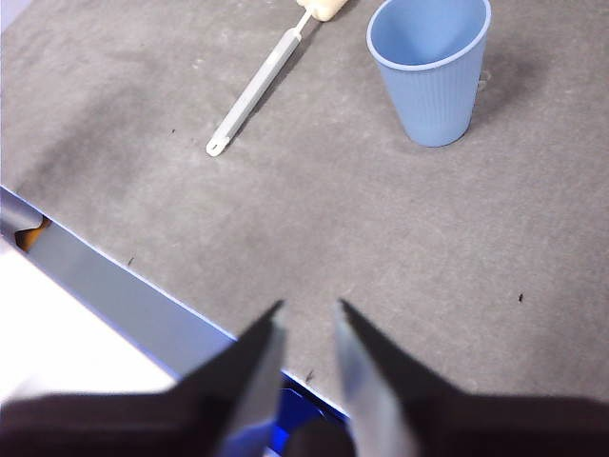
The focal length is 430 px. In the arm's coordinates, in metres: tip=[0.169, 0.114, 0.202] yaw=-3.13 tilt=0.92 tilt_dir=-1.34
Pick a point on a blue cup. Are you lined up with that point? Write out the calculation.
Blue cup: at (425, 43)
Spot straight below the gripper: (385, 400)
Gap right in the picture ≈ 0.062 m
Gap up in the picture ≈ 0.257 m
Picture right, in the arm's axes = (cos(yaw), sin(yaw)) = (cos(-3.13), sin(-3.13)) = (-1.000, -0.012)
Picture up, in the arm's axes = (-sin(yaw), cos(yaw)) = (0.012, -1.000)
Move = gap right · picture right + gap up · picture up = 0.062 · (-1.000, -0.012) + 0.257 · (0.012, -1.000) = (-0.059, -0.258) m
Target = tip + move = (0.169, 0.114) + (-0.059, -0.258) = (0.110, -0.144) m
Distance to move = √((-0.059)² + (-0.258)²) = 0.265 m
Lined up (within 0.02 m)? 0.265 ≥ 0.02, so no
